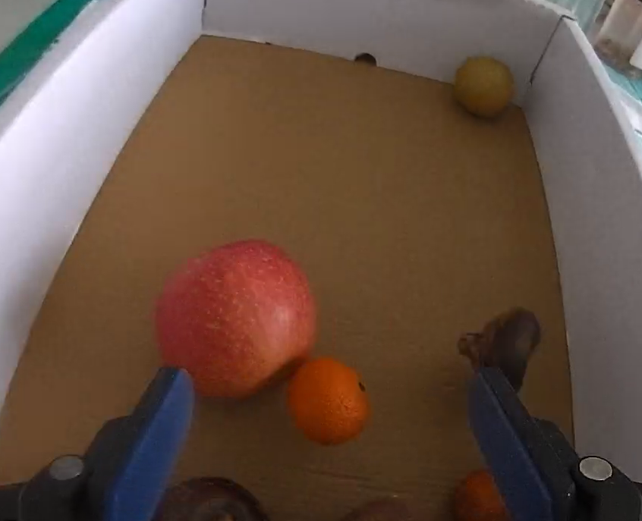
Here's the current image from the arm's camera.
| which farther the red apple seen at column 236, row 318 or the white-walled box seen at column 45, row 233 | white-walled box |
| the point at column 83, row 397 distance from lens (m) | 0.189 |
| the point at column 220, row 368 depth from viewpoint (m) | 0.160 |
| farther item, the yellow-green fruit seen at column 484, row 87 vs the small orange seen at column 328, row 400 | yellow-green fruit |
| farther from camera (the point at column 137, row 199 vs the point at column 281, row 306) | point at column 137, row 199 |
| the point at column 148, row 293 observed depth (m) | 0.223 |
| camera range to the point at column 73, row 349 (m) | 0.200 |
